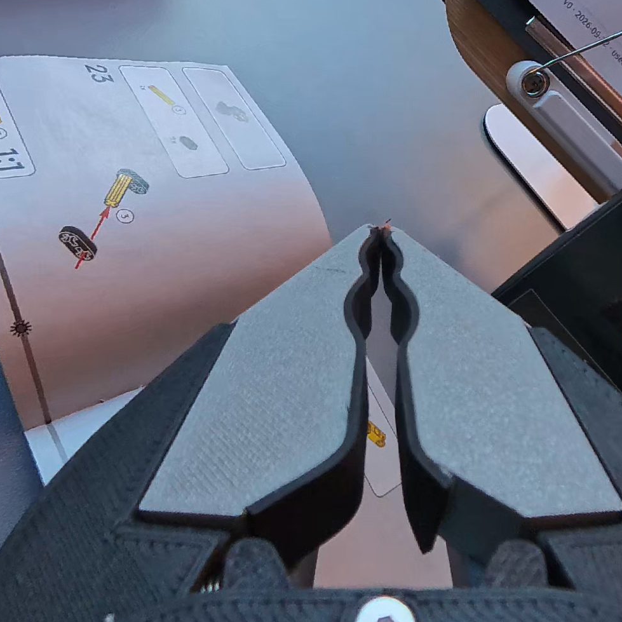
- Which is at a greater distance from the camera, the spot at column 392, row 448 or the spot at column 406, row 54? Use a full sentence.
- Between the spot at column 406, row 54 and the spot at column 392, row 448, the one that lies farther from the camera is the spot at column 406, row 54.
- Is the spot at column 387, row 7 more in the foreground than the spot at column 218, row 471?
- no
- Say the depth of the spot at column 16, row 386. Use a full sentence.
- The range from the camera to the spot at column 16, row 386 is 14.3 centimeters.
